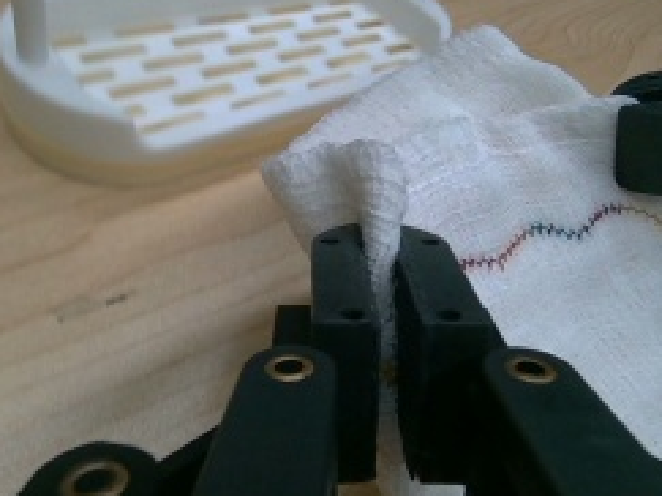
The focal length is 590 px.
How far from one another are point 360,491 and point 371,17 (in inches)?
7.53

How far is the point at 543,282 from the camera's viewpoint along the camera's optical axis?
12.8cm

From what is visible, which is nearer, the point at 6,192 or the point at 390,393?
the point at 390,393

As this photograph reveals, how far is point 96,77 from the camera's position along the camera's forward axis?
172mm

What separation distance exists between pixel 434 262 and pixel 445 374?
2.0 centimetres

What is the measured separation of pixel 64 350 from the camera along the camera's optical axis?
131mm

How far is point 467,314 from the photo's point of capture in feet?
0.248

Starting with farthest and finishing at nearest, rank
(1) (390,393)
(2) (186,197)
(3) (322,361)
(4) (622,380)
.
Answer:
1. (2) (186,197)
2. (4) (622,380)
3. (1) (390,393)
4. (3) (322,361)

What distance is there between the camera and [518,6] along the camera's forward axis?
0.333 metres

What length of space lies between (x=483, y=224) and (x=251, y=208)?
0.073 m

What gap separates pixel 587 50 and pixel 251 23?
198 millimetres

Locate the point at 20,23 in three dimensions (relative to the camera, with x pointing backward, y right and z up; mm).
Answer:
(-141, -76, 55)

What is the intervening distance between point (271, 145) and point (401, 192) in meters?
0.100

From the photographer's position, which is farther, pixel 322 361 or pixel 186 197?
pixel 186 197

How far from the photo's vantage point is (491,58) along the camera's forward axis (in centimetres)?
15.5

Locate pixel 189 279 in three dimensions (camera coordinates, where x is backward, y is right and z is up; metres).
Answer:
(-0.152, -0.037, -0.008)

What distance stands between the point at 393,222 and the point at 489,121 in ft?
0.185

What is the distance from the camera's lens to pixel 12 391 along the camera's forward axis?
0.399 feet

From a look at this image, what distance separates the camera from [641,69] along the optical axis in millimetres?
323

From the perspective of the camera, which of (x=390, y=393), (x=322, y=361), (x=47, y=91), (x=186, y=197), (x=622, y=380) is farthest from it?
(x=186, y=197)

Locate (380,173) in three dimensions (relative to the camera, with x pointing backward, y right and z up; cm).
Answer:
(-10.1, 0.8, 1.3)

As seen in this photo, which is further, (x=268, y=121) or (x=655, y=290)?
(x=268, y=121)

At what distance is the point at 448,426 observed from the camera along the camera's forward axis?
76mm
